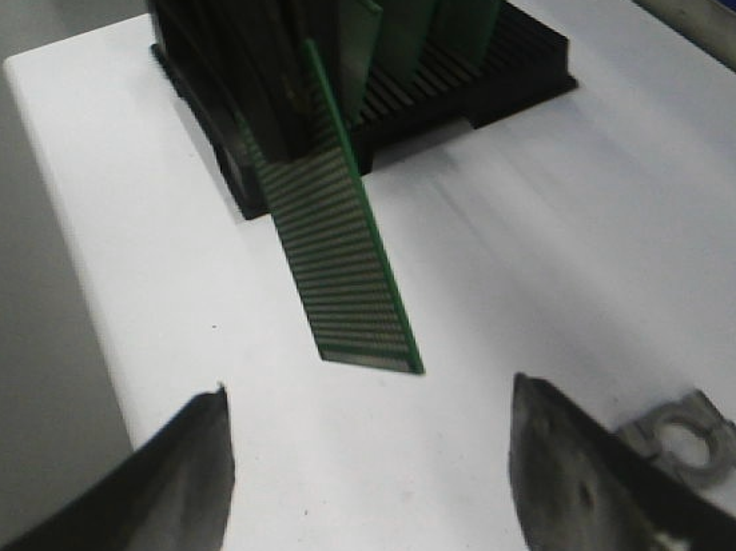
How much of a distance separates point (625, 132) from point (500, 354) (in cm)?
20.6

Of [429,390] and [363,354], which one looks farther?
[429,390]

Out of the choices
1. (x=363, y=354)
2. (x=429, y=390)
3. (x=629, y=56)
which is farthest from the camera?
(x=629, y=56)

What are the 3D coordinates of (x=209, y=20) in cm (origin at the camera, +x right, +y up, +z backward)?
(-3.6, 5.8, -14.8)

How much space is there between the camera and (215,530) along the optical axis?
0.105 m

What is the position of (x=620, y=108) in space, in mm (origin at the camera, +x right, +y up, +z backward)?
(183, 121, -480)

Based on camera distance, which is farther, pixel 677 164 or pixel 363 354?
pixel 677 164

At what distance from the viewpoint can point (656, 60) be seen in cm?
51.0

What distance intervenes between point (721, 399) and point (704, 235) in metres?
0.111

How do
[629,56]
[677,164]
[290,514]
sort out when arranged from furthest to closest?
[629,56] → [677,164] → [290,514]

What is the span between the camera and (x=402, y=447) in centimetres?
33.9

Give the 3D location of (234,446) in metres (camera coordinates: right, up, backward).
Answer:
(-0.068, -0.087, -0.340)

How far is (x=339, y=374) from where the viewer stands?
0.363 meters

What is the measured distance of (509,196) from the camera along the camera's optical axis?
1.425ft

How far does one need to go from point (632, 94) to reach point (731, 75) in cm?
8.0

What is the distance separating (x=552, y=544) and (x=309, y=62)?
0.111 metres

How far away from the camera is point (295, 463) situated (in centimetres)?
33.5

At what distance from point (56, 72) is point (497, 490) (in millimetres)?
454

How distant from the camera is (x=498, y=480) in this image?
329mm

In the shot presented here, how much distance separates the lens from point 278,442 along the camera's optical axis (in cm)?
34.1

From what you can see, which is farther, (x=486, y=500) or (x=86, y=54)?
(x=86, y=54)

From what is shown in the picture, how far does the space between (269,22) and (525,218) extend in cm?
30.6

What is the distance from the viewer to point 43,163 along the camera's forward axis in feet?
1.515
